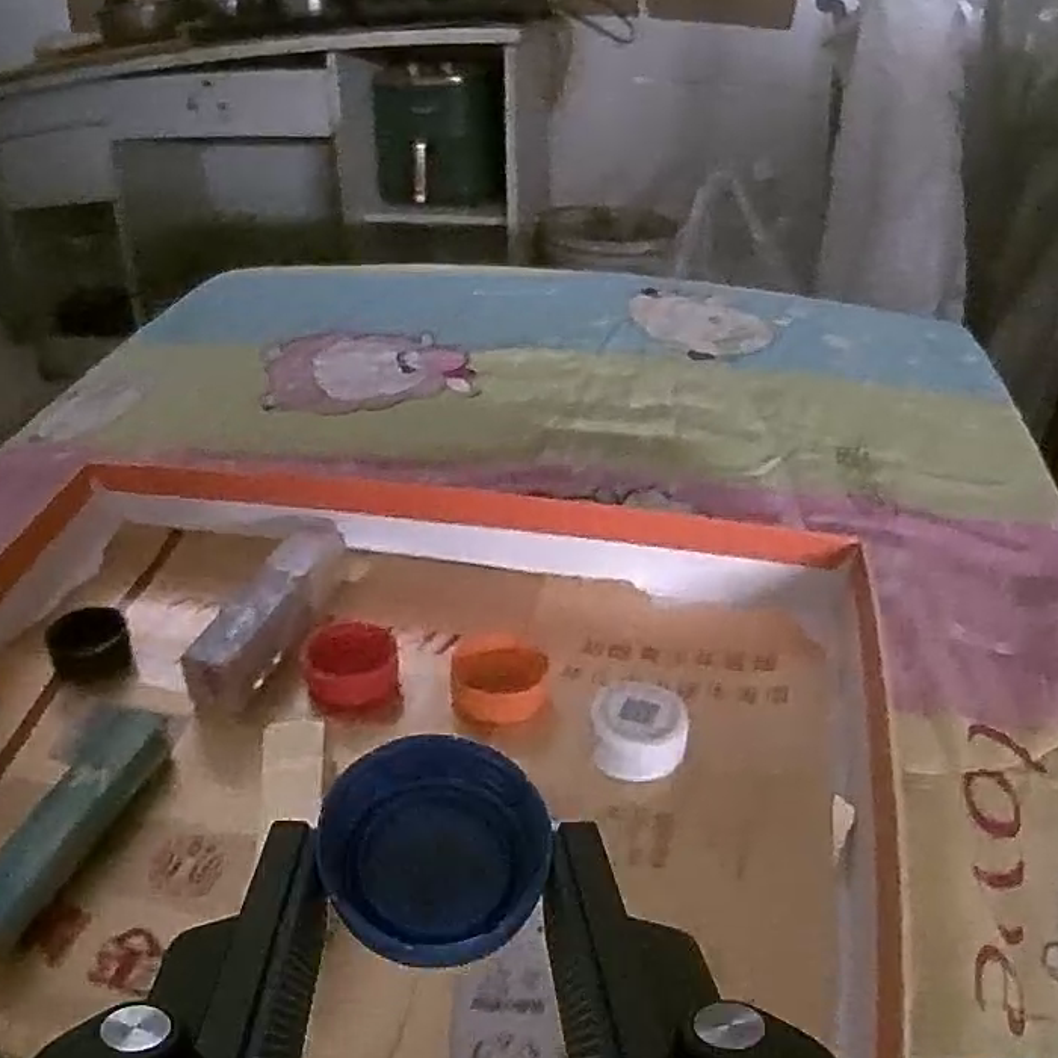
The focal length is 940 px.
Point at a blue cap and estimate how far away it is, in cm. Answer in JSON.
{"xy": [433, 847], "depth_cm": 11.9}
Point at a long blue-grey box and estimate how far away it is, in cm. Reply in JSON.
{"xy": [74, 836], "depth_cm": 23.9}
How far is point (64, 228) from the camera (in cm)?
183.5
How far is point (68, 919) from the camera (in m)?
0.23
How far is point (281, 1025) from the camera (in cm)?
8.6
